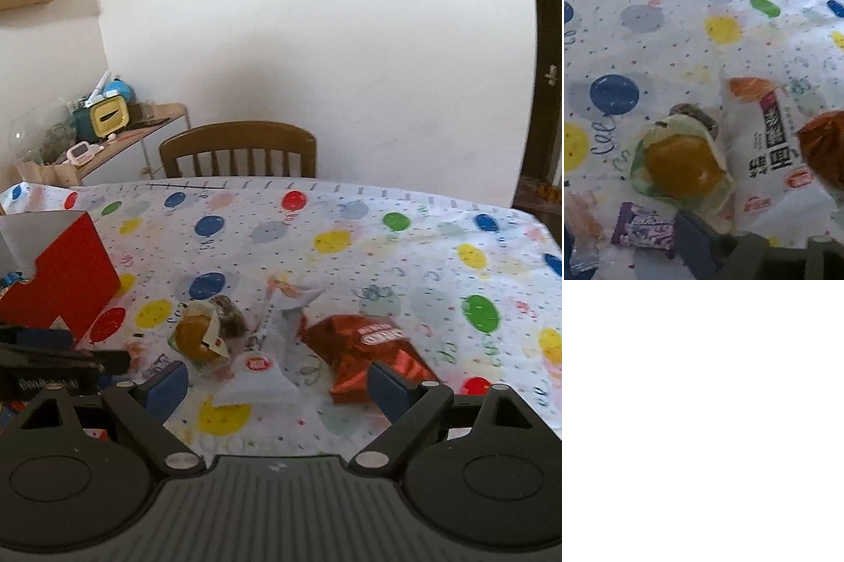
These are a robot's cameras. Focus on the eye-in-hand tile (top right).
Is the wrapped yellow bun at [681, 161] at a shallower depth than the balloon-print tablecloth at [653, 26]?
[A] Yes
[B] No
[A] Yes

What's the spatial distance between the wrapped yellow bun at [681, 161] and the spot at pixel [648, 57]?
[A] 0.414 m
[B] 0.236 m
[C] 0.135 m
[C] 0.135 m

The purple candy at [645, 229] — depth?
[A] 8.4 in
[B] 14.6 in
[A] 8.4 in

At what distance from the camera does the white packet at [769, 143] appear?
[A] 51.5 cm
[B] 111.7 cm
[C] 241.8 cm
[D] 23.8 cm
[D] 23.8 cm

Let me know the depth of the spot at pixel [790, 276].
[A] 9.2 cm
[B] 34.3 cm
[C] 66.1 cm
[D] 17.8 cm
[A] 9.2 cm

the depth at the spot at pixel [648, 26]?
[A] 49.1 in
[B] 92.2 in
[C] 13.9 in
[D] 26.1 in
[C] 13.9 in

